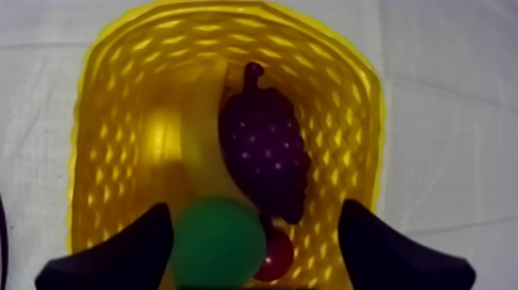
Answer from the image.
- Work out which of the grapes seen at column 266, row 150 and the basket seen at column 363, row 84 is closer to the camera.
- the basket
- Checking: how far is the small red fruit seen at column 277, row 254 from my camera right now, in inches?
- around 8.9 in
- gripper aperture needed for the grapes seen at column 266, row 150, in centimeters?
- around 6.0 cm
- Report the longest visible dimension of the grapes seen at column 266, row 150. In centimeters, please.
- around 11.4 cm
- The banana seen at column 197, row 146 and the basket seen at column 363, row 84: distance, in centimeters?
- around 12.9 cm
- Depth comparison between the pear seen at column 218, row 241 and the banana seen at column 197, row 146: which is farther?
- the banana
